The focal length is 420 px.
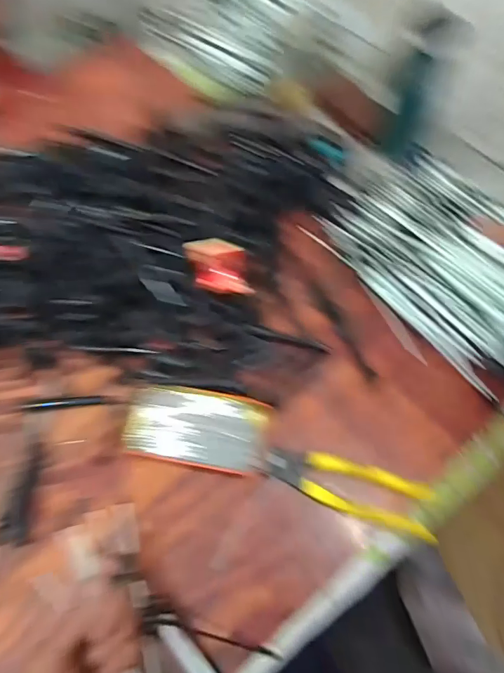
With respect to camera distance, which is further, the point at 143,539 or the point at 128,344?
the point at 128,344

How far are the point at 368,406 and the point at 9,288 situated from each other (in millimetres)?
463

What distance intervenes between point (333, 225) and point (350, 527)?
1.175ft

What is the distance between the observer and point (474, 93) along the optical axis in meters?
0.641

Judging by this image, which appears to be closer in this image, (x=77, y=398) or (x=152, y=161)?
(x=77, y=398)

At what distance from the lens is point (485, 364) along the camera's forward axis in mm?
467

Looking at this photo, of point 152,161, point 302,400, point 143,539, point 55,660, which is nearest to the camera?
point 55,660

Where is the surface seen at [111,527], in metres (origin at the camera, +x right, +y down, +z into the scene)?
(-0.122, 0.166, 0.365)

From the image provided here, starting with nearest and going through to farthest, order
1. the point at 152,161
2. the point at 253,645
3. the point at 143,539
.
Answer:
the point at 253,645, the point at 143,539, the point at 152,161

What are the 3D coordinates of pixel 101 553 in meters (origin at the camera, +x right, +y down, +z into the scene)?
(-0.128, 0.184, 0.356)

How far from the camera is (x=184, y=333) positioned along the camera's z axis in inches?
18.98

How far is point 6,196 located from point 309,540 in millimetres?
583

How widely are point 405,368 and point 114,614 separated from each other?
1.190 feet

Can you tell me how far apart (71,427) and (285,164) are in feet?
1.484

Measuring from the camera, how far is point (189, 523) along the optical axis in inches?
15.97

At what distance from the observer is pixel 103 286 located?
1.629 feet

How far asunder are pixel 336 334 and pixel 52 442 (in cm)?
33.5

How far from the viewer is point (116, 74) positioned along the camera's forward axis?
0.781m

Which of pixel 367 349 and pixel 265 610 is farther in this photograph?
pixel 367 349

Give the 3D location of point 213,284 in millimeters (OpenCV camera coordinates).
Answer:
(-46, -61, 492)

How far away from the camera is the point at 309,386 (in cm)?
46.2

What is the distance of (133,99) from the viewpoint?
2.357 ft

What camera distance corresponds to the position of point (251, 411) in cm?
44.4
